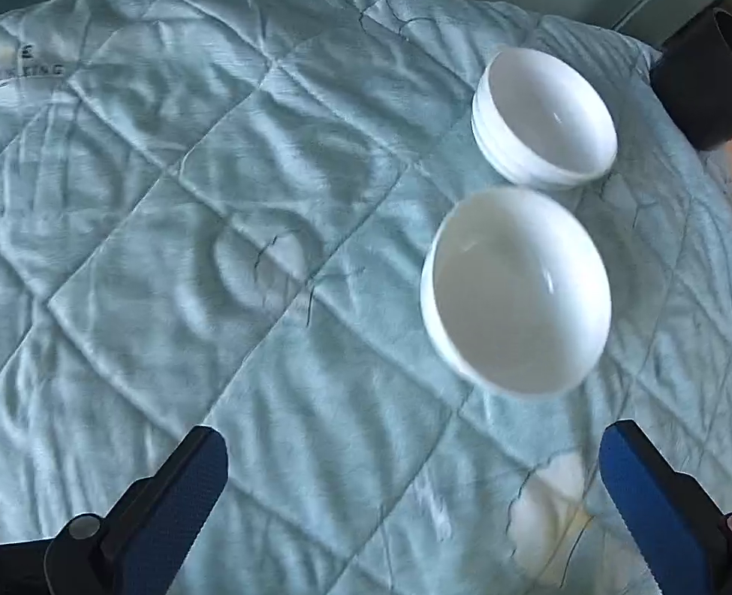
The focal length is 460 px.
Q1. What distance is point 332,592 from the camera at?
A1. About 20.7 centimeters from the camera.

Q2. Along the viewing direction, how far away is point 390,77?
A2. Close to 28.4 centimeters.

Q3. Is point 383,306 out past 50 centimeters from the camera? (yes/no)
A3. no

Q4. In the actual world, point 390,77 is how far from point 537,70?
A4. ~10.0 centimeters

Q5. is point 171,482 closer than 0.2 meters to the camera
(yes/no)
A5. yes

